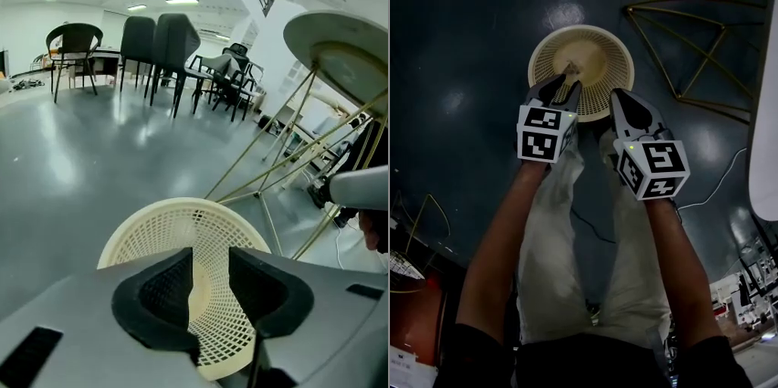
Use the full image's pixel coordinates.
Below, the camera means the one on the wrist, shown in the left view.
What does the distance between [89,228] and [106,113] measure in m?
0.985

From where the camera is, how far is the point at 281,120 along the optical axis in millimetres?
3403

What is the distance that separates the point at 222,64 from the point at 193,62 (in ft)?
1.307

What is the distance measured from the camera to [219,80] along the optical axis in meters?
2.078

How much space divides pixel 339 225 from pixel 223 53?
308.0 centimetres

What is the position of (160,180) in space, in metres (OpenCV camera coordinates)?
(-0.157, -0.064, 0.656)

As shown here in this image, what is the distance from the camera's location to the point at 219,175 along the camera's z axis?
31.75 inches

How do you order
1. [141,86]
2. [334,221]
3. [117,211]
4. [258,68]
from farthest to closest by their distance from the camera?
[258,68], [141,86], [334,221], [117,211]

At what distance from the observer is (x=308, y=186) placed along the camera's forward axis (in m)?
1.091

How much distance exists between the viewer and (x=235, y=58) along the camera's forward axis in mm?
1787

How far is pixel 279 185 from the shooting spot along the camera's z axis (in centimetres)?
98.0

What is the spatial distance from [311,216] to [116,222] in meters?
1.207

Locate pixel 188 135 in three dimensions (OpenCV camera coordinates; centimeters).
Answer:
(-5.0, -46.1, 103.8)

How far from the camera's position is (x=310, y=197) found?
101.1cm

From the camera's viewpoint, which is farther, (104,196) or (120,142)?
(120,142)

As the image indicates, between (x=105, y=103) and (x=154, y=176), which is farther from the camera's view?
(x=105, y=103)

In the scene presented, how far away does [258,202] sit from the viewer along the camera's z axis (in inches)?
29.81
